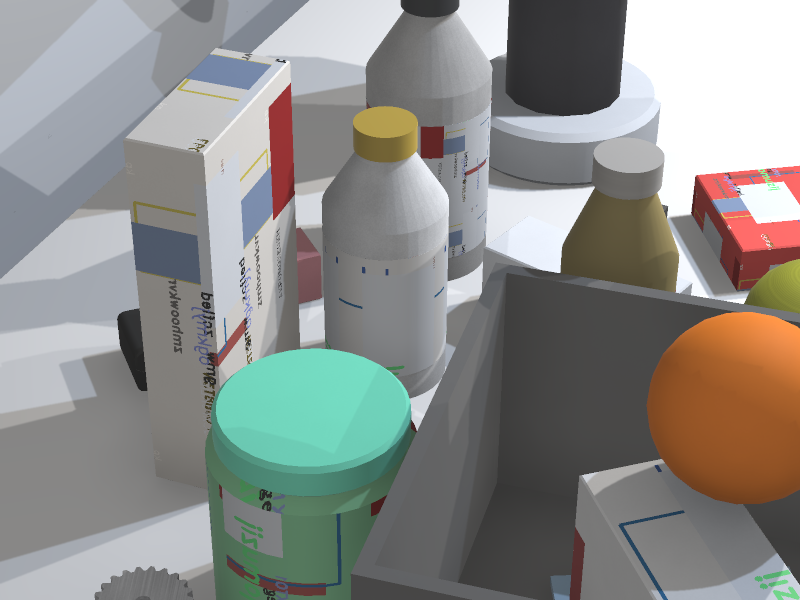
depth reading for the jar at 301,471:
26.3 inches
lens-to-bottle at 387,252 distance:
32.5 inches
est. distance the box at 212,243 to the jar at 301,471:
4.7 inches
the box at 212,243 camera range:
29.1 inches
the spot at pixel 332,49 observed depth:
46.8 inches
